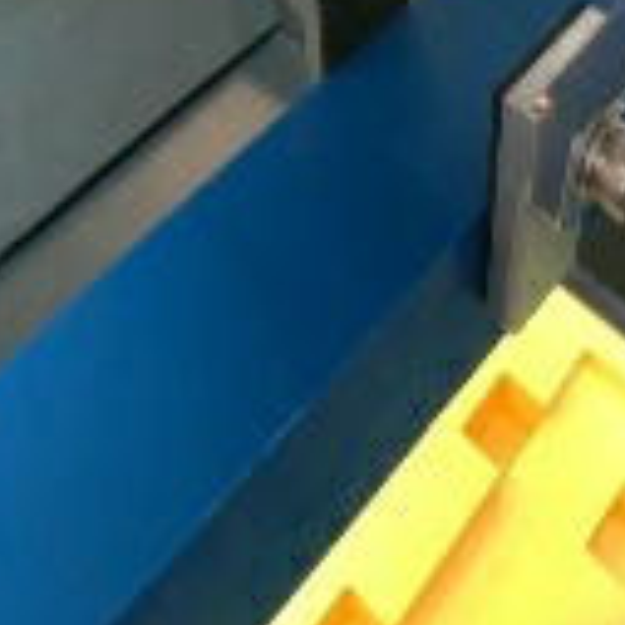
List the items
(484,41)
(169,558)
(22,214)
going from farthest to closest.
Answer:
1. (22,214)
2. (484,41)
3. (169,558)

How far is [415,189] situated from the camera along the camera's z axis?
13.4cm

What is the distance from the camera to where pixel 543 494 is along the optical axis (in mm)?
317

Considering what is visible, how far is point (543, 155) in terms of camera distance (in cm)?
11.6

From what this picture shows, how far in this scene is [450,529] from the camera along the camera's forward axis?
30.3cm

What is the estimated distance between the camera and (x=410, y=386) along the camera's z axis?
13.7 cm

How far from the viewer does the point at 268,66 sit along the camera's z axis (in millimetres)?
534

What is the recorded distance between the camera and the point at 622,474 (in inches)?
12.50

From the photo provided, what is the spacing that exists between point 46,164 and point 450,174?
0.391 meters

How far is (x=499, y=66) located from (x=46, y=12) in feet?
1.313

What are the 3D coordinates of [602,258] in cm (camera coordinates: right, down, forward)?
(16.3, -2.3, 41.8)

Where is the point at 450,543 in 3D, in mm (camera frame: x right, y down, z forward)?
(55, 69, 301)

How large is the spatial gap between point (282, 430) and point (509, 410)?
0.255 meters

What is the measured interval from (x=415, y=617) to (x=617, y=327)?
190mm

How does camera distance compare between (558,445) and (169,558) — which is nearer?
(169,558)

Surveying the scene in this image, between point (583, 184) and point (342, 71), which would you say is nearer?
point (583, 184)

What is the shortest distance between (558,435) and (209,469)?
9.95 inches

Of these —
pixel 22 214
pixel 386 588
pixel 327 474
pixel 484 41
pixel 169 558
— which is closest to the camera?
pixel 169 558

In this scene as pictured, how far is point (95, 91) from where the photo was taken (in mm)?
494

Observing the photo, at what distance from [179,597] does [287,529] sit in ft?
0.073

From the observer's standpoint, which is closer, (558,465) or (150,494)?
(150,494)

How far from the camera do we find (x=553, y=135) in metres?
0.115

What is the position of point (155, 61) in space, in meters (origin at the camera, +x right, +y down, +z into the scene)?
(-0.099, -0.120, 0.511)
